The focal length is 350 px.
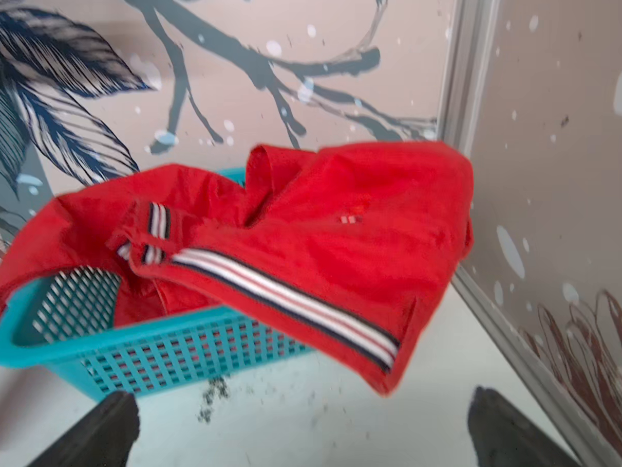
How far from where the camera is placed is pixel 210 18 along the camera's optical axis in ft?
1.329

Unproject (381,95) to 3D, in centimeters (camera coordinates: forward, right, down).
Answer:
(47.6, 9.9, -18.1)

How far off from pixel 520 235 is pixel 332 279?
0.962ft

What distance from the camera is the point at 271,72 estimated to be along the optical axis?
0.445m

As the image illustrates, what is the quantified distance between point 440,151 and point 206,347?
0.244 metres

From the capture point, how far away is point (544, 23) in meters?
0.329

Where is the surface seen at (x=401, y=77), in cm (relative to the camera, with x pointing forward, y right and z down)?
(46.7, 12.5, -20.1)

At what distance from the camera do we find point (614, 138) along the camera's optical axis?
277 millimetres

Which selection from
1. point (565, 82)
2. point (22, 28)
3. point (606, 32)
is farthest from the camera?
point (22, 28)

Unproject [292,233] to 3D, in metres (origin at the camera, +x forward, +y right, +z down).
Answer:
(0.232, -0.013, -0.001)

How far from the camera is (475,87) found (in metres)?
0.441

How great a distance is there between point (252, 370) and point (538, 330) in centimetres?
31.5

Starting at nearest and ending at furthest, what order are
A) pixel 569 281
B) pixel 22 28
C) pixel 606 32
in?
pixel 606 32
pixel 569 281
pixel 22 28

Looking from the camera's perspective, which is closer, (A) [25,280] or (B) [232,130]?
(A) [25,280]

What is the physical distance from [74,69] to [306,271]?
0.409 meters

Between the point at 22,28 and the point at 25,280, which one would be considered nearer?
the point at 25,280

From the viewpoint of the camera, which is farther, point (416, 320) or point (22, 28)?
point (22, 28)

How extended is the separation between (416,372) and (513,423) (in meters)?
0.280

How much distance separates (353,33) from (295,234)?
0.322m

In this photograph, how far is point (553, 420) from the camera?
0.311m

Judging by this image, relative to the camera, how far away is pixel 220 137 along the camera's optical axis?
1.570ft

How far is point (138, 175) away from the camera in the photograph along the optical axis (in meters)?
0.421

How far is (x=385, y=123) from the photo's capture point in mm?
497
